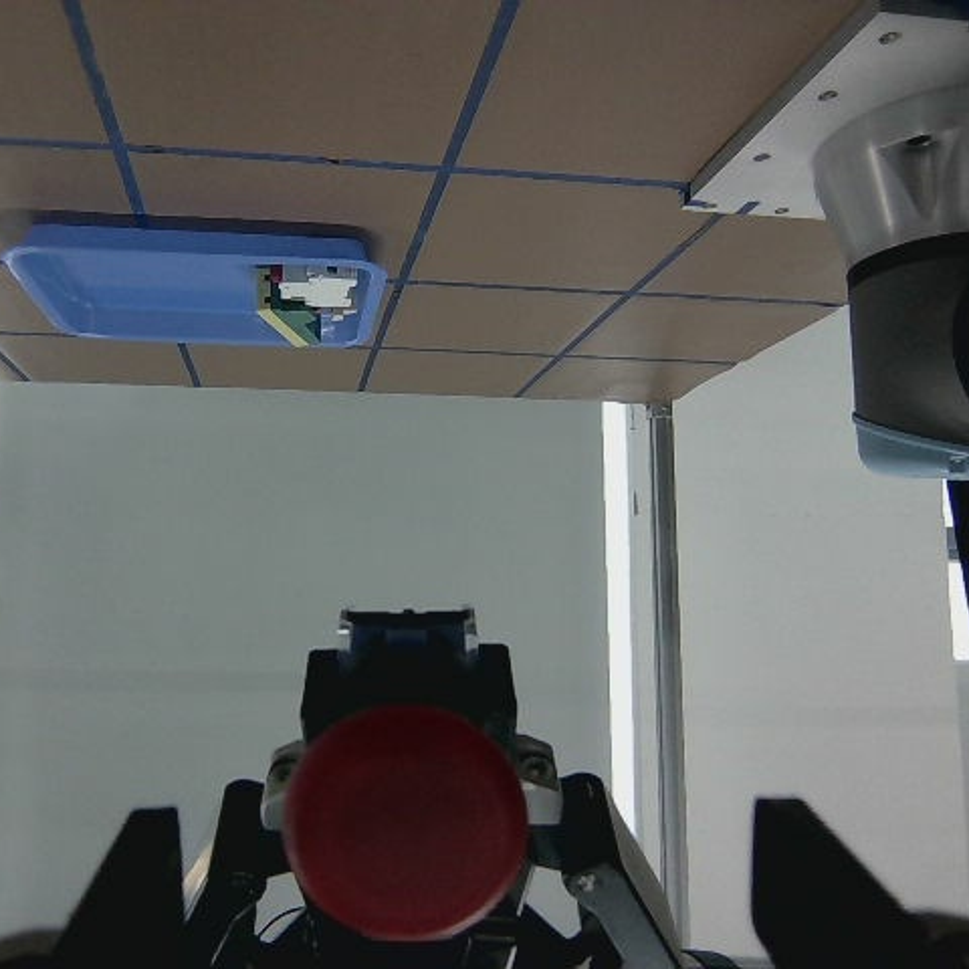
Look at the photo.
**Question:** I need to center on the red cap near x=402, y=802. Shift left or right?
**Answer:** left

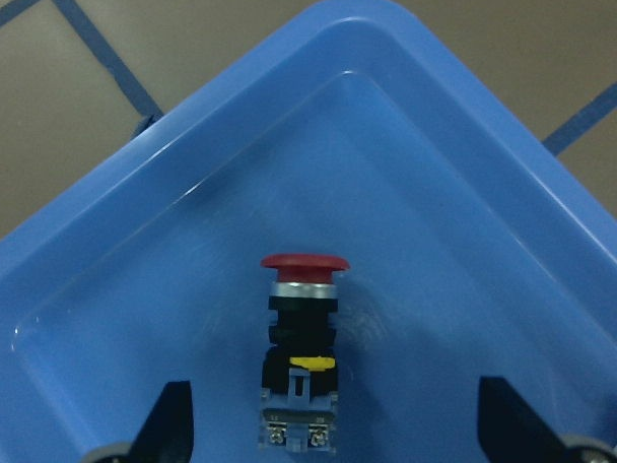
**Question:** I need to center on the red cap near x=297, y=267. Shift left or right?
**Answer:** left

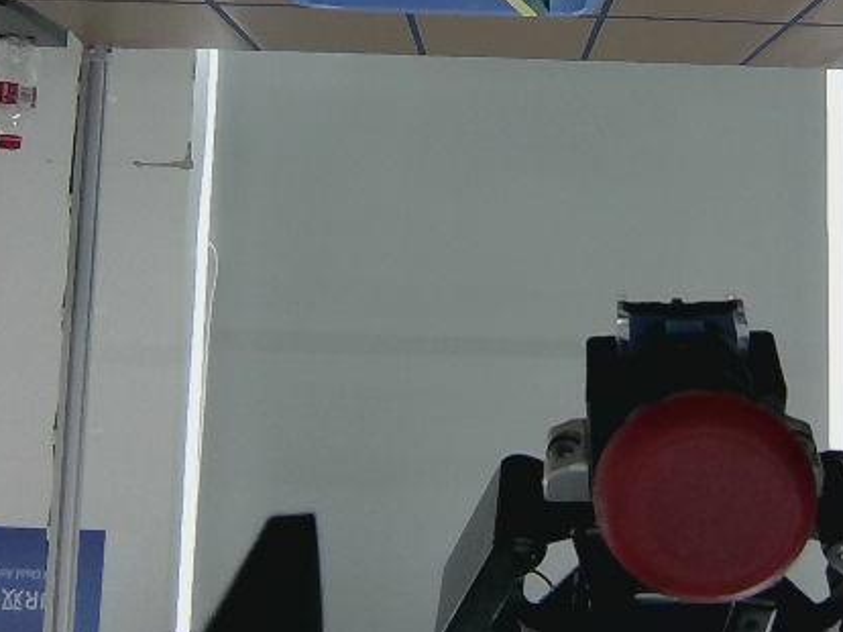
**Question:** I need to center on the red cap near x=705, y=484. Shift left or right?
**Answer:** right

